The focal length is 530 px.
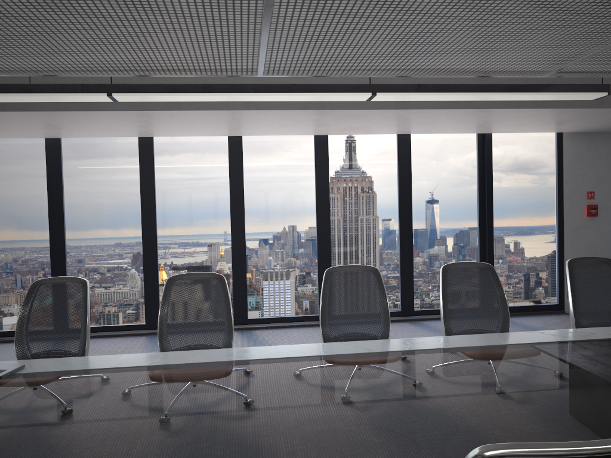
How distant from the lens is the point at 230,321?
3447 millimetres

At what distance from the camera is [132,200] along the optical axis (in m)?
6.88

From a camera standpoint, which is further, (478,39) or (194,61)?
(194,61)

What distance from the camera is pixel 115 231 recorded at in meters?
6.87

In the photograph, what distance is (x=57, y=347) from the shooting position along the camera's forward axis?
11.1ft

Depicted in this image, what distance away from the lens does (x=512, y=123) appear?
633cm

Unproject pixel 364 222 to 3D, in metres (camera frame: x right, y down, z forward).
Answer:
(0.81, -0.09, 7.25)

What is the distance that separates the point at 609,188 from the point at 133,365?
7173 millimetres

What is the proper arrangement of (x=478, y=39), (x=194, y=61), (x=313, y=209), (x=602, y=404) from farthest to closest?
(x=313, y=209)
(x=194, y=61)
(x=478, y=39)
(x=602, y=404)

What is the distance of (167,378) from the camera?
264 cm

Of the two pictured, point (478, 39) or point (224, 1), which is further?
point (478, 39)

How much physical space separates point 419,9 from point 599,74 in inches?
65.0

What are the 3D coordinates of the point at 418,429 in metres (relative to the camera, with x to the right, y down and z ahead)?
(0.42, 0.74, 1.96)

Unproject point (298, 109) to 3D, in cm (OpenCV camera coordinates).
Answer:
(-7, -116, 514)

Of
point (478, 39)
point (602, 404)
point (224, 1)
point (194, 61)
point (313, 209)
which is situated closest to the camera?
point (224, 1)

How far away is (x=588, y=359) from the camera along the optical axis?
109 inches

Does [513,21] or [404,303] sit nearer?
[513,21]

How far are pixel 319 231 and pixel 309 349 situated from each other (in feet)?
13.5

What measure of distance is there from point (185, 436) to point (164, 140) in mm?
5488

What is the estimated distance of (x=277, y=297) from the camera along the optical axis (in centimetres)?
714

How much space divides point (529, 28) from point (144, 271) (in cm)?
575

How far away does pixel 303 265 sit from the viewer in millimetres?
7167

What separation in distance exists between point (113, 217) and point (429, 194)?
4.24 metres
